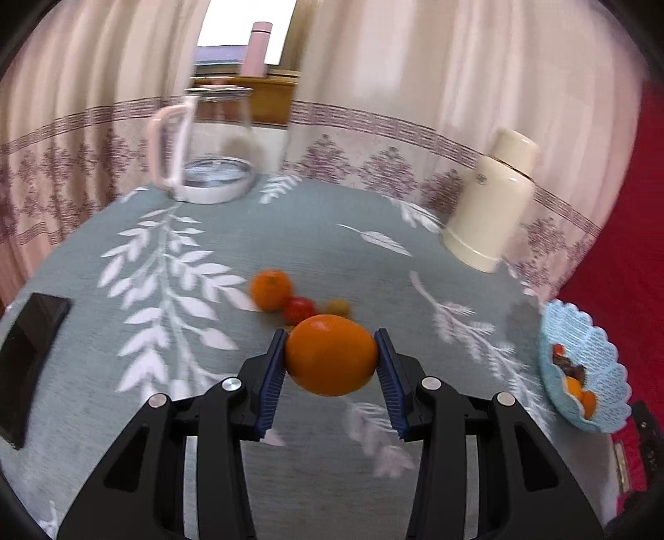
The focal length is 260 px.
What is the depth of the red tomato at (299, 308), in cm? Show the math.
Physical size ≈ 2.9 cm
Edges: (283, 317), (313, 301)
Size in the image = sqrt((313 - 283)^2 + (317 - 301)^2) = 34 px
Depth = focal length * physical size / size in the image = 260 * 2.9 / 34 = 22.2 cm
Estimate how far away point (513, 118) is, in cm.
44.7
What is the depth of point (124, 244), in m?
0.24
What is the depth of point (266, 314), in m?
0.22
